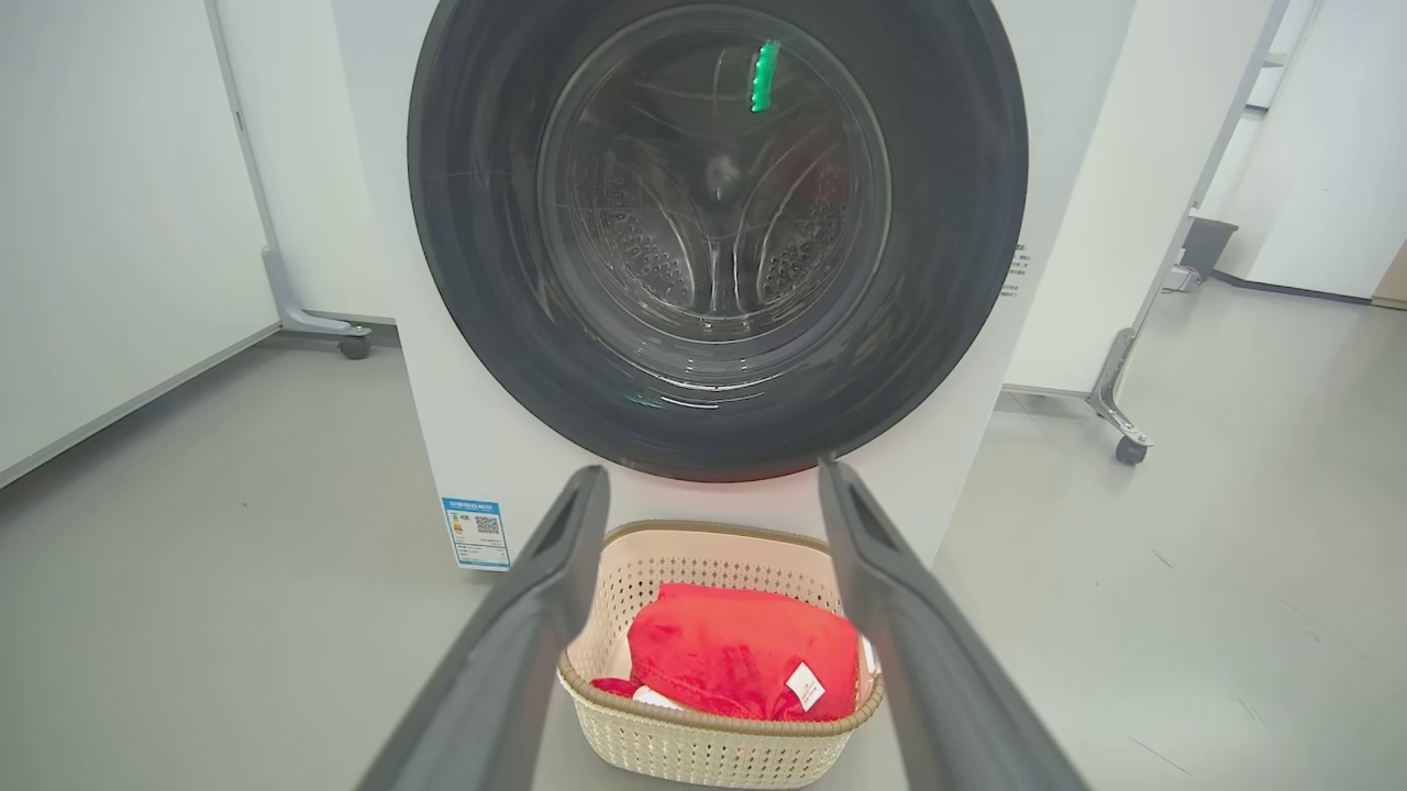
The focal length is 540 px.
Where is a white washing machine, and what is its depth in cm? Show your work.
Position in the image: (716, 196)
Edge pixels: (389, 284), (1034, 284)
Apparent size = 1034 - 389 = 645 px
Physical size ≈ 60.3 cm
Depth = focal length · physical size / apparent size = 540 · 60.3 / 645 = 50.5 cm
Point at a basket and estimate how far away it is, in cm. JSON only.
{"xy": [700, 748], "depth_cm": 40.9}
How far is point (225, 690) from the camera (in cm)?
46.9
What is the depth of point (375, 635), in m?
0.551
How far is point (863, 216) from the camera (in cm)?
45.9
